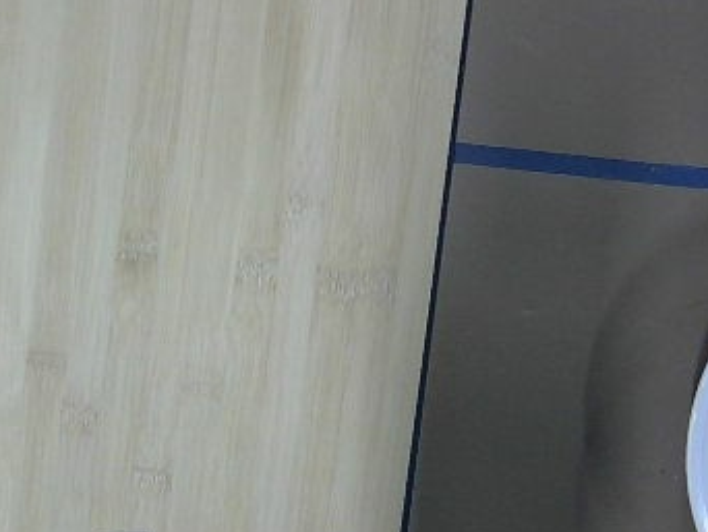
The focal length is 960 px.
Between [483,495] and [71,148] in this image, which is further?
[483,495]

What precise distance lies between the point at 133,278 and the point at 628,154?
0.25 m

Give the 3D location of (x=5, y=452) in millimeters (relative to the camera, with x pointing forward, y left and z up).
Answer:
(479, 171, -91)

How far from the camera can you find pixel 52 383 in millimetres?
473

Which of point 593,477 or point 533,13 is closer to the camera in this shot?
point 533,13

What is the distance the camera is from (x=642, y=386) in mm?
479

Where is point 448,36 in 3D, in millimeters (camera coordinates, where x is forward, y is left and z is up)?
(444, -44, 107)

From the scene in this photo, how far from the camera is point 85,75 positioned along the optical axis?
45.0cm

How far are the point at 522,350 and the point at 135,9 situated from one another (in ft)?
0.82

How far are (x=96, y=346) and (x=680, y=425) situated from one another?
0.29 m

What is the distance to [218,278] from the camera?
1.516 feet

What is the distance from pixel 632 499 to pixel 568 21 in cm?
23.9

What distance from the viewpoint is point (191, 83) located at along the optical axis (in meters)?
0.45

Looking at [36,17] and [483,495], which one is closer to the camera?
[36,17]

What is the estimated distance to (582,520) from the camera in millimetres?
489

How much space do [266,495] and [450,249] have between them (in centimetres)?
15.1

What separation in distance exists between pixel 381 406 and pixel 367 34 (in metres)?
0.18

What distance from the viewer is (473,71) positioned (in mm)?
458

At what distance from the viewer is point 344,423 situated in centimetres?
47.1

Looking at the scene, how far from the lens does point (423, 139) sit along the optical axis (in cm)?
45.0

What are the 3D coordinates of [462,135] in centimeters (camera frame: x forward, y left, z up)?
(46.3, -5.3, 6.3)
